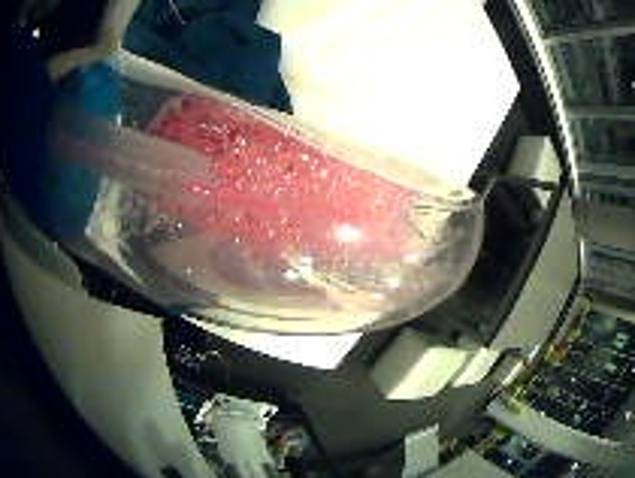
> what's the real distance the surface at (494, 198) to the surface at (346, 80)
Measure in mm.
approximately 1612 mm
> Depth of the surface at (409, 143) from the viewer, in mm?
approximately 365 mm
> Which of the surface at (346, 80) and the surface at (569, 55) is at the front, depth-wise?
the surface at (346, 80)
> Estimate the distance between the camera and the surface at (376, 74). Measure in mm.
approximately 305 mm
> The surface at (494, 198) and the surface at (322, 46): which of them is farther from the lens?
the surface at (494, 198)
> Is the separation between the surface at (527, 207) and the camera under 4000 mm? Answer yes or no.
yes
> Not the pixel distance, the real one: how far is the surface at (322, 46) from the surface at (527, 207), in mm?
approximately 2274 mm
